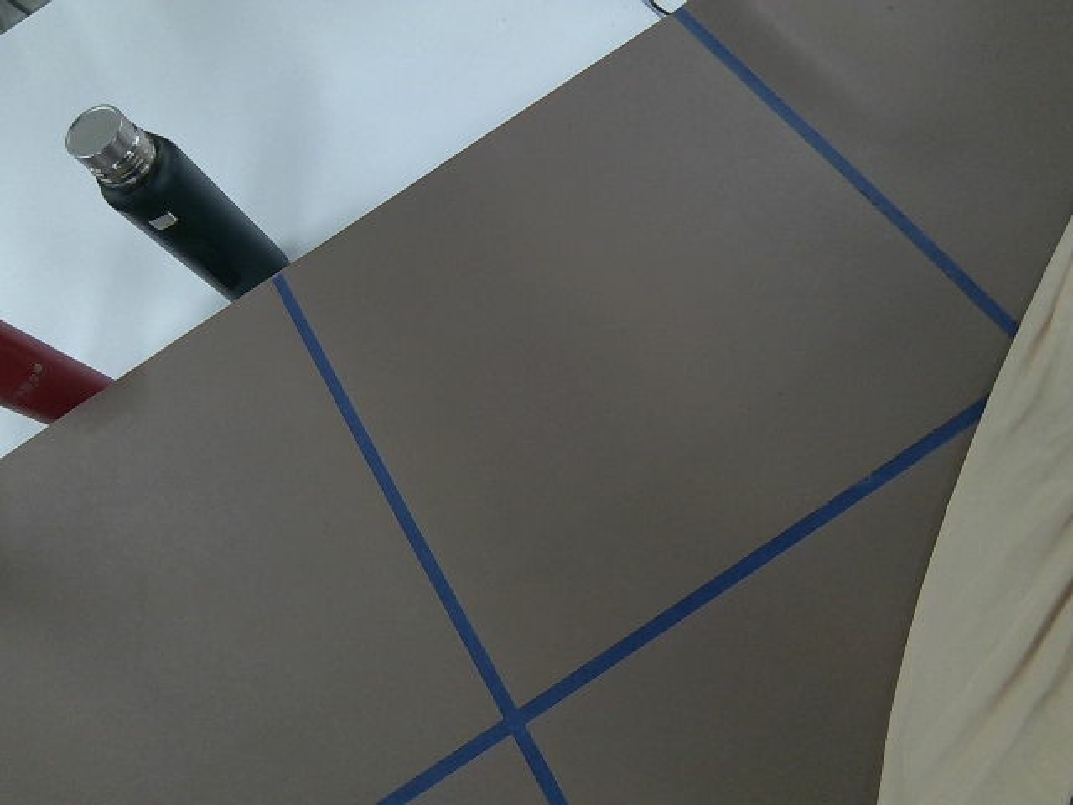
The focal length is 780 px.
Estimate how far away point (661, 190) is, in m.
0.594
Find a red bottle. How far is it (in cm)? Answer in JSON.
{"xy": [42, 381], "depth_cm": 65.9}
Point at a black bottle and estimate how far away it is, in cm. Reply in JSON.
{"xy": [146, 176], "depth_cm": 60.1}
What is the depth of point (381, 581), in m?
0.537
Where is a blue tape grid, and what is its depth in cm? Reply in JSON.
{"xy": [515, 716], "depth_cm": 48.7}
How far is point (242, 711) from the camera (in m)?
0.527
